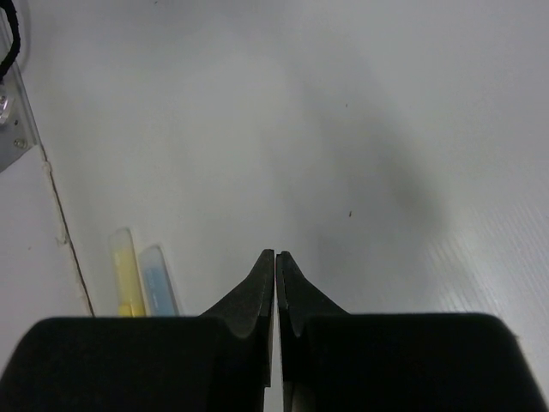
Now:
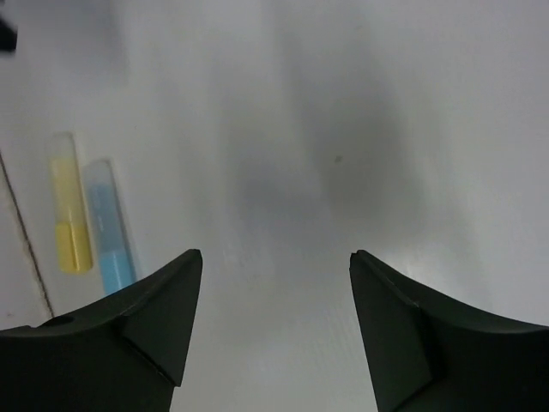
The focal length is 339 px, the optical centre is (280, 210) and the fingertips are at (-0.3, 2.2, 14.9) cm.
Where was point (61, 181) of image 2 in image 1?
[122, 269]
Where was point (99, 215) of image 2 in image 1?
[154, 294]
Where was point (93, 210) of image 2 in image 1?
[149, 289]
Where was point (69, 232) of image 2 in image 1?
[129, 311]
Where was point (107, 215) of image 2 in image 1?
[160, 292]
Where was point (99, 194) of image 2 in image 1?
[153, 275]
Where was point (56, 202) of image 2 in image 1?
[118, 286]
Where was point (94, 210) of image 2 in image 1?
[150, 289]
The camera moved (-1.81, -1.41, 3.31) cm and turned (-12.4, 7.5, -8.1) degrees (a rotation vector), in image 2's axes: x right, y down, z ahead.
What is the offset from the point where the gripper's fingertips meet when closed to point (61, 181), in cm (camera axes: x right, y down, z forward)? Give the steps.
Same point in image 1: (122, 269)
Lens distortion: small
Without the rotation = (122, 269) rotated by (12.4, -7.5, 8.1) degrees = (64, 169)
Disparity in y = 169 − 181 = -12 px
Pixels from centre = 169 − 210 = -41 px
Depth = (focal length × move down − pixels from centre × move ahead) / disparity = (339 × (-1.41) − (-41) × 3.31) / (-12) = (-477.99 − (-135.71)) / (-12) = -342.28 / (-12) = 28.5 cm
Right of the camera ≈ -18.7 cm
Down from the camera ≈ -2.4 cm
Offset = (right, down, depth) − fingertips = (-18.7, -2.4, 28.5) − (-0.3, 2.2, 14.9) = (-18.4, -4.6, 13.6) cm
Would closing now pinch that exact spot? no
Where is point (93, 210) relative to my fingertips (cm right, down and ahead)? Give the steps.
Same point in image 1: (149, 289)
Lens distortion: small
Without the rotation = (149, 289) rotated by (12.4, -7.5, 8.1) degrees = (93, 194)
Disparity in y = 194 − 210 = -16 px
Pixels from centre = 194 − 210 = -16 px
Depth = (focal length × move down − pixels from centre × move ahead) / disparity = (339 × (-1.41) − (-16) × 3.31) / (-16) = (-477.99 − (-52.96)) / (-16) = -425.03 / (-16) = 26.6 cm
Right of the camera = (x − centre x) × depth / focal length = (93 − 280) × 26.6 / 339 = -14.7 cm
Down from the camera = (y − centre y) × depth / focal length = (210 − 210) × 26.6 / 339 = 0.0 cm
Offset = (right, down, depth) − fingertips = (-14.7, 0.0, 26.6) − (-0.3, 2.2, 14.9) = (-14.4, -2.2, 11.7) cm
Would closing now pinch that exact spot? no
